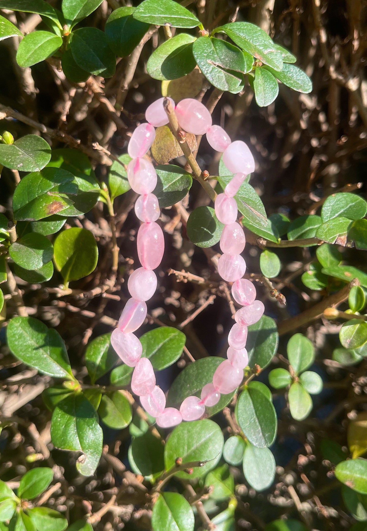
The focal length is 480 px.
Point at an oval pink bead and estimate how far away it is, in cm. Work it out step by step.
Position in the image: (150, 245)
Endpoints: (149, 223), (150, 268)
Apparent size = sqrt((150 - 149)^2 + (268 - 223)^2) = 45 px
Physical size: about 1.1 cm
Depth = focal length * physical size / apparent size = 480 * 1.1 / 45 = 11.7 cm
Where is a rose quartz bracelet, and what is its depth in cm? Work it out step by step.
Position in the image: (153, 257)
Endpoints: (180, 421), (188, 100)
Apparent size = sqrt((188 - 180)^2 + (421 - 100)^2) = 321 px
Physical size: about 7.8 cm
Depth = focal length * physical size / apparent size = 480 * 7.8 / 321 = 11.7 cm
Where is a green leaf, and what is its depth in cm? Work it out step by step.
Position in the image: (77, 431)
Endpoints: (67, 397), (92, 473)
Apparent size = sqrt((92 - 67)^2 + (473 - 397)^2) = 80 px
Physical size: about 2.0 cm
Depth = focal length * physical size / apparent size = 480 * 2.0 / 80 = 12.0 cm
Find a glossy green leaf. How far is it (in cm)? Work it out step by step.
Position in the image: (195, 446)
Endpoints: (166, 469), (218, 426)
Apparent size = sqrt((218 - 166)^2 + (469 - 426)^2) = 67 px
Physical size: about 1.9 cm
Depth = focal length * physical size / apparent size = 480 * 1.9 / 67 = 13.6 cm
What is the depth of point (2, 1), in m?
0.109
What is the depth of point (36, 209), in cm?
11.0
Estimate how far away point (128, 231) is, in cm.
17.3
